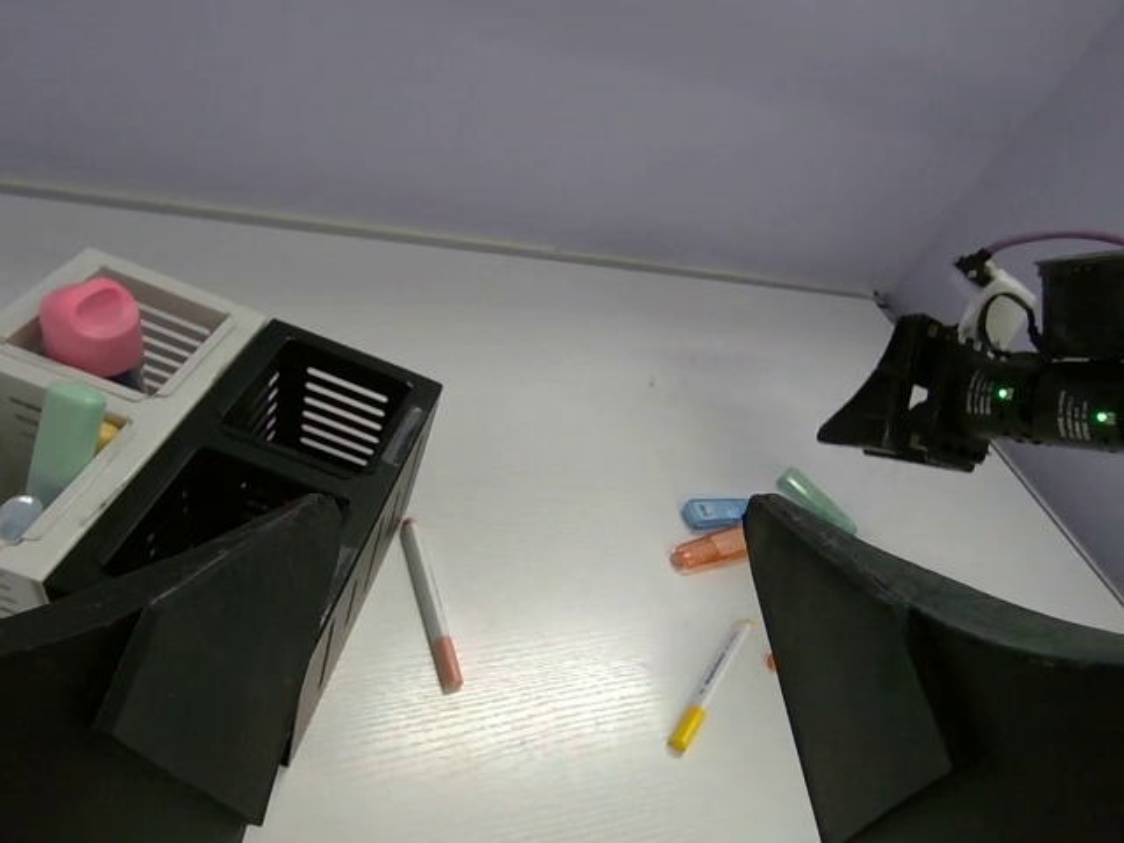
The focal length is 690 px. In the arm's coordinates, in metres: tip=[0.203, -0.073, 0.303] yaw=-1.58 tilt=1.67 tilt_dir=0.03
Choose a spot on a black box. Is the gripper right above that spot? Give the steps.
Black box: pixel (334, 415)
Where the gripper would land: below the picture
Error right in the picture ≈ -0.076 m
Error up in the picture ≈ 0.211 m
Picture right, in the arm's axes = (cos(yaw), sin(yaw)) = (cos(-1.58), sin(-1.58)) = (-0.009, -1.000)
Picture up, in the arm's axes = (-sin(yaw), cos(yaw)) = (1.000, -0.009)
Move = error right × picture right + error up × picture up = -0.076 × (-0.009, -1.000) + 0.211 × (1.000, -0.009) = (0.212, 0.074) m
New position = tip + move = (0.203, -0.073) + (0.212, 0.074) = (0.415, 0.001) m
Distance to move = √(0.212² + 0.074²) = 0.225 m
Lined up (within 0.02 m)? 0.225 ≥ 0.02, so no
